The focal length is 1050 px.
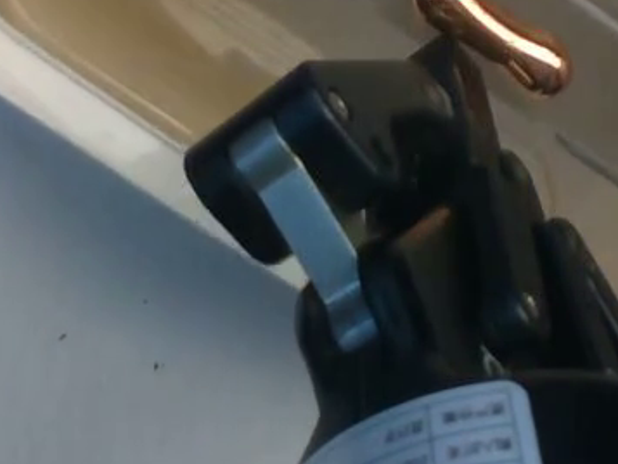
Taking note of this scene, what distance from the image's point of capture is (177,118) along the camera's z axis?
0.481 m

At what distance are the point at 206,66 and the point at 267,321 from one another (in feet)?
0.404

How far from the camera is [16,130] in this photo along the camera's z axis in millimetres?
473

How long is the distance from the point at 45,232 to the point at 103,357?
2.52 inches

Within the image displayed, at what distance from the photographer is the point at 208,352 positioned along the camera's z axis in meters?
0.499

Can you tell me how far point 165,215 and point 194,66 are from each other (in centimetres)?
7.0

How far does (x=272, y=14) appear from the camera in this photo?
1.589ft

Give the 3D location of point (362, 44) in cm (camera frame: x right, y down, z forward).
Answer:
(2.5, -8.8, 49.2)

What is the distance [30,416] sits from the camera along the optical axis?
48.8 cm

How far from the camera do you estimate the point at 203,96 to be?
48.3cm

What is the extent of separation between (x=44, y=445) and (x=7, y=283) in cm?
7.8

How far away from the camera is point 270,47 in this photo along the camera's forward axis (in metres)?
0.486

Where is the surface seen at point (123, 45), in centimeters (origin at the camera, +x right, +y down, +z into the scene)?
(-8.3, -8.4, 47.4)

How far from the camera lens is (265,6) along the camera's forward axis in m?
0.484

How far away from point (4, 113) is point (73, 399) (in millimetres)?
135

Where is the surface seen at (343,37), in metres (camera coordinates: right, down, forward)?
(0.016, -0.091, 0.491)

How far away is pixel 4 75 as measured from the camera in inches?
13.39

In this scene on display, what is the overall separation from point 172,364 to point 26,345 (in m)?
0.067
